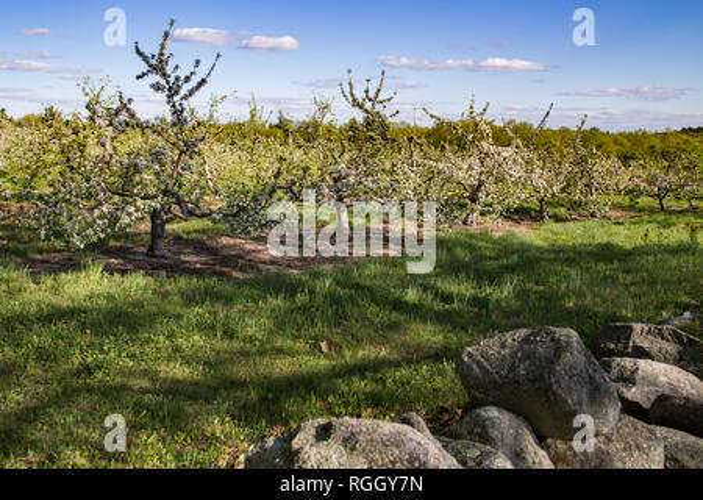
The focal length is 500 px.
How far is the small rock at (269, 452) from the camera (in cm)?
341.2
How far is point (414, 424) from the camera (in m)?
3.869
